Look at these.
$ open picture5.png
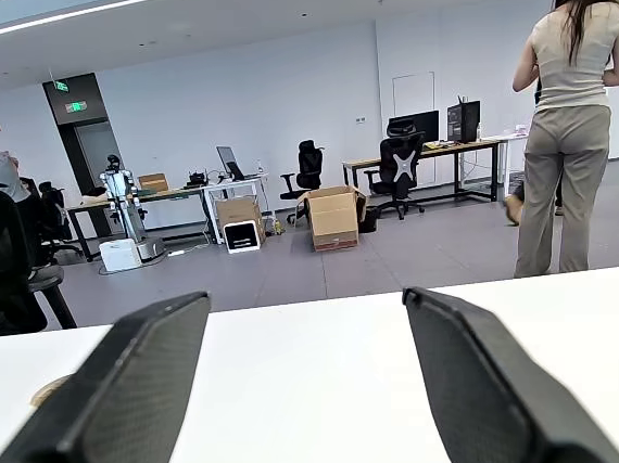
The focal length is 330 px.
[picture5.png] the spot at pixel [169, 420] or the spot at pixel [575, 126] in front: The spot at pixel [169, 420]
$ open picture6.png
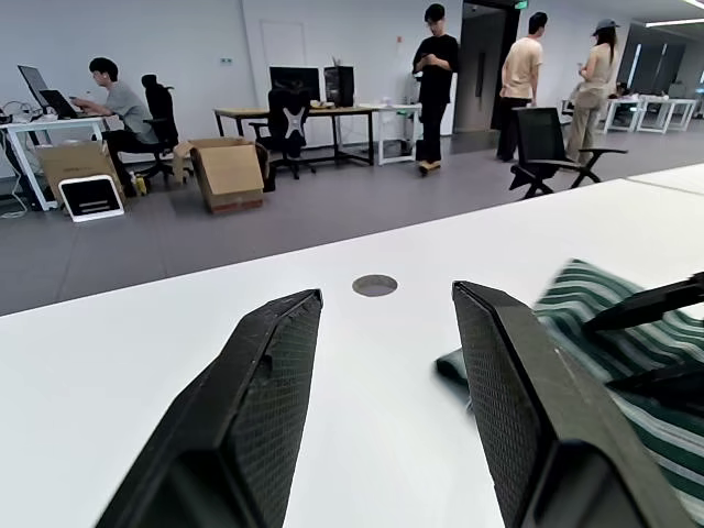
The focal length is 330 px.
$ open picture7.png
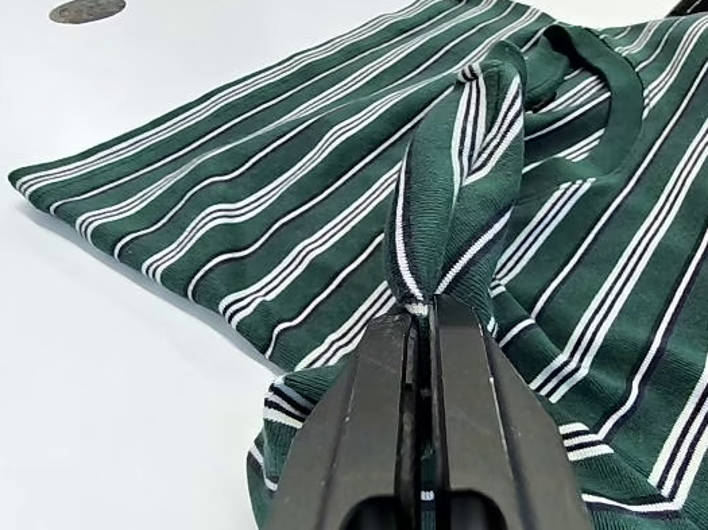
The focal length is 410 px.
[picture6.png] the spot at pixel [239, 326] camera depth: 0.07 m
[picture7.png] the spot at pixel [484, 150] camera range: 0.13 m
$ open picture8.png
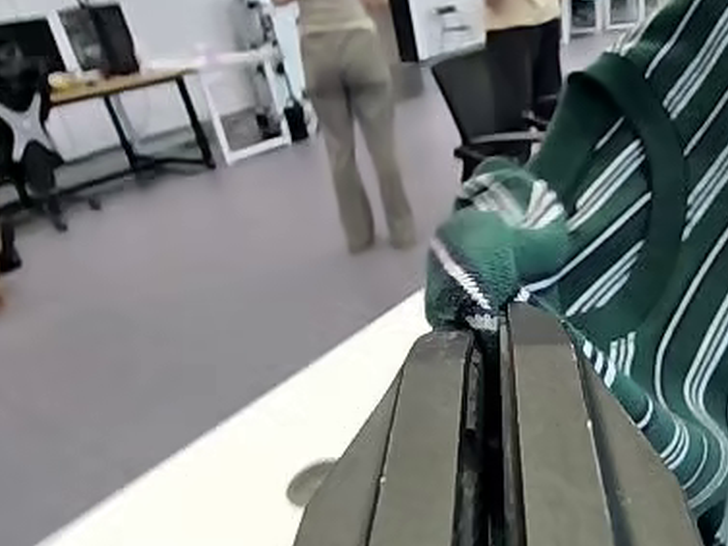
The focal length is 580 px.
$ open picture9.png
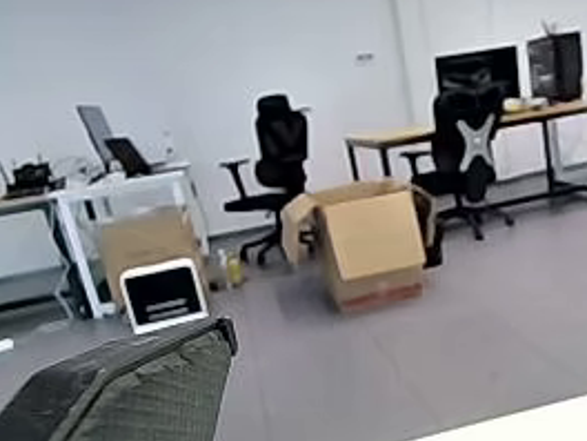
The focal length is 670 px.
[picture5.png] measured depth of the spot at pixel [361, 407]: 0.24 m
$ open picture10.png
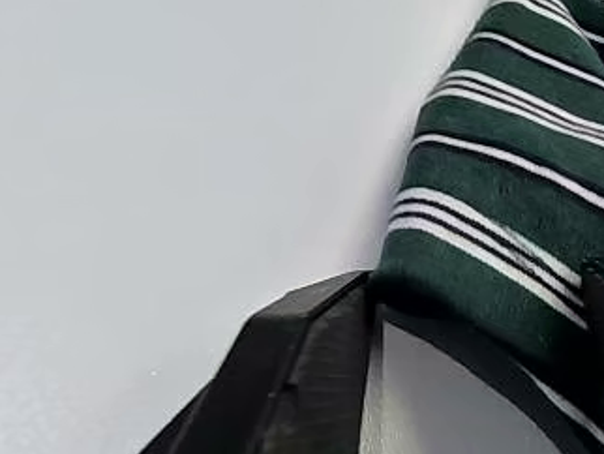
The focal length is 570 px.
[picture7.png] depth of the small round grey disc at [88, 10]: 0.37 m
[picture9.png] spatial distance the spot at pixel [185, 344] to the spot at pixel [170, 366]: 0.01 m
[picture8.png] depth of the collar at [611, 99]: 0.15 m
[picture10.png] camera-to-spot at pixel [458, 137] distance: 0.11 m
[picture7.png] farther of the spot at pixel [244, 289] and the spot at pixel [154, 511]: The spot at pixel [244, 289]
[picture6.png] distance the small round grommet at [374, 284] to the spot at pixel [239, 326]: 0.35 m
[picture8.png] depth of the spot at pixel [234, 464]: 0.48 m
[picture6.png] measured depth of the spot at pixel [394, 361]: 0.29 m
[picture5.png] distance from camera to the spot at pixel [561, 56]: 1.31 m
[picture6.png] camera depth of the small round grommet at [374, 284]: 0.42 m
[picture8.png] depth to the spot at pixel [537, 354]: 0.07 m
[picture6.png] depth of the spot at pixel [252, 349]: 0.06 m
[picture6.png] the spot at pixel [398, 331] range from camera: 0.33 m
